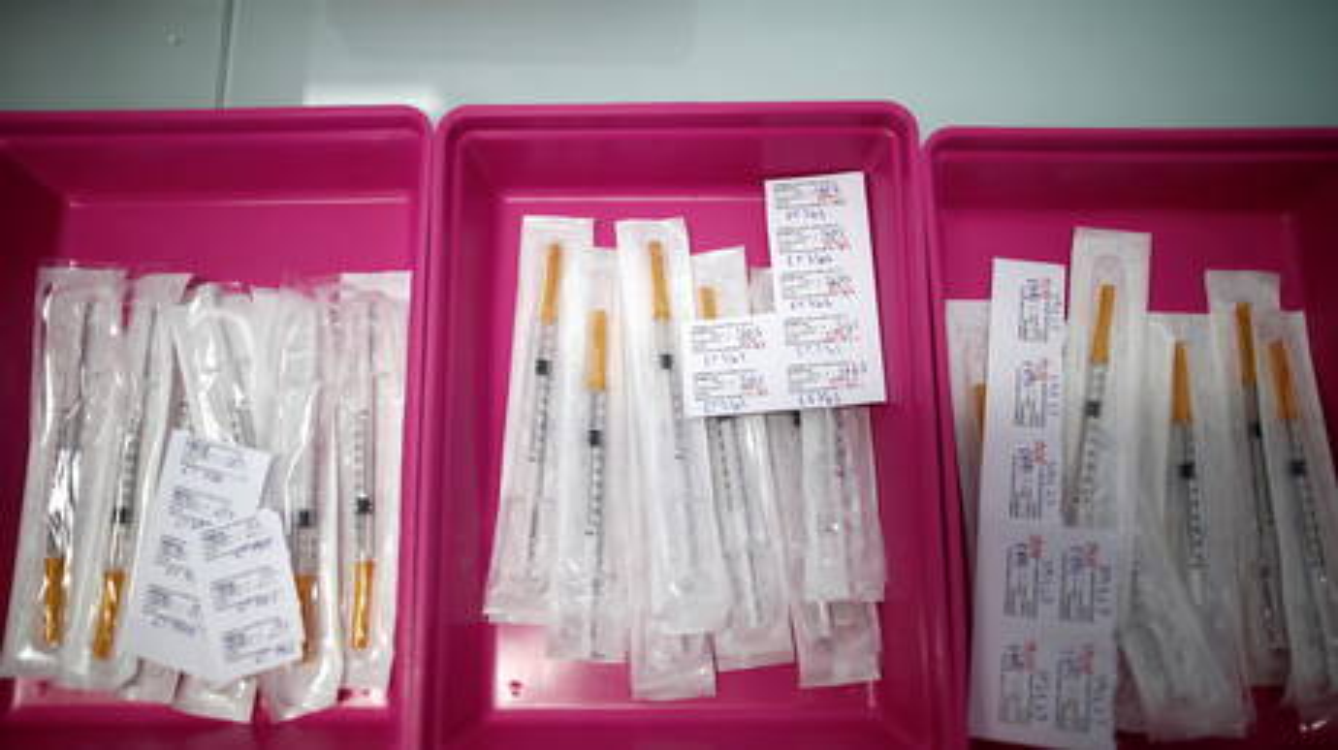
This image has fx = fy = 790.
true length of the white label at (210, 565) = 9.7 centimetres
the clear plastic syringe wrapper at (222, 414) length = 19.1 centimetres
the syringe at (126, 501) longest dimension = 14.8 centimetres
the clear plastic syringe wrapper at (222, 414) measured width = 3.4 centimetres
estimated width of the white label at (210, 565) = 6.3 centimetres
